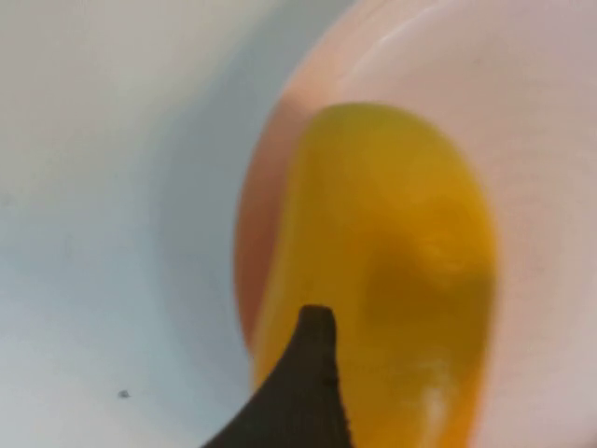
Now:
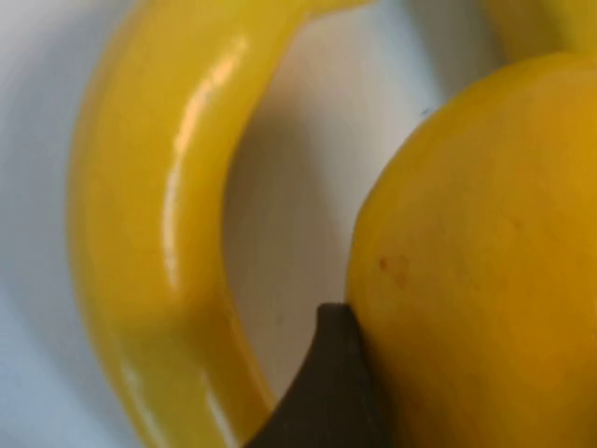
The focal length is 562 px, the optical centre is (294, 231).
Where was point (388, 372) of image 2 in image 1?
on the gripper
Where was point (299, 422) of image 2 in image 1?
on the gripper
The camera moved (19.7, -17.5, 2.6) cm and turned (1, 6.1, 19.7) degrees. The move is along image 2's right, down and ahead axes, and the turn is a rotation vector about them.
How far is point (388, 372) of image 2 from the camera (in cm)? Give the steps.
Match in image 1: it moves with the camera, so can't triangulate
Depth by eye: about 8.6 cm
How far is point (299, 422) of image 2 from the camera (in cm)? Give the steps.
Match in image 1: it moves with the camera, so can't triangulate
Depth by eye: about 6.8 cm
